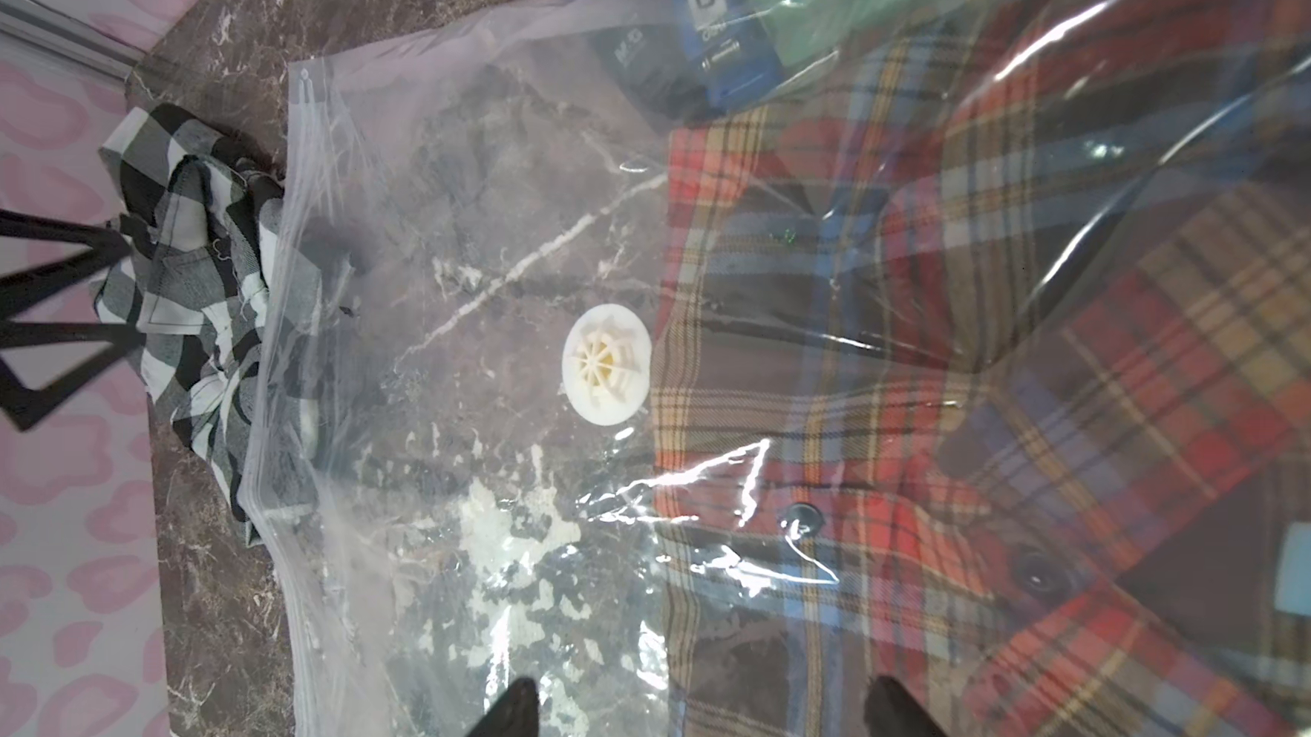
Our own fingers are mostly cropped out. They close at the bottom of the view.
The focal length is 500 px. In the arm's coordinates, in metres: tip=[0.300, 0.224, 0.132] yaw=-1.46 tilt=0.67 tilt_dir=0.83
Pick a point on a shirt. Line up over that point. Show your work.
Shirt: pixel (950, 308)
Spot straight below the gripper: (839, 566)
Gap right in the picture ~ 0.041 m
Gap up in the picture ~ 0.084 m
Picture right, in the arm's axes = (cos(yaw), sin(yaw)) = (cos(-1.46), sin(-1.46)) = (0.111, -0.994)
Picture up, in the arm's axes = (-sin(yaw), cos(yaw)) = (0.994, 0.111)
Move = gap right * picture right + gap up * picture up = 0.041 * (0.111, -0.994) + 0.084 * (0.994, 0.111) = (0.088, -0.031) m
Goal = tip + move = (0.300, 0.224) + (0.088, -0.031) = (0.388, 0.193) m
Length of the move = sqrt(0.088**2 + (-0.031)**2) = 0.093 m
Lined up to begin with (within 0.02 m)? 0.093 >= 0.02, so no
